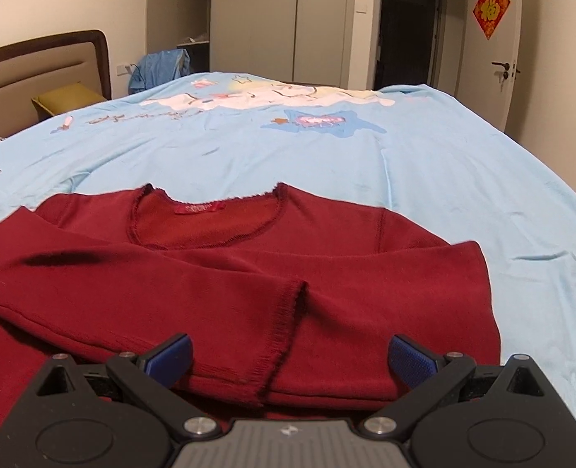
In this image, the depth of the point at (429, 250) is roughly 0.227m.
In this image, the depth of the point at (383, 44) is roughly 3.306m.
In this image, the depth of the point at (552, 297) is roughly 0.211m.
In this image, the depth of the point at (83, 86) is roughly 1.415m.
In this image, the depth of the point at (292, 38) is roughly 2.324m.
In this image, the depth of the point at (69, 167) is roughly 0.460m.
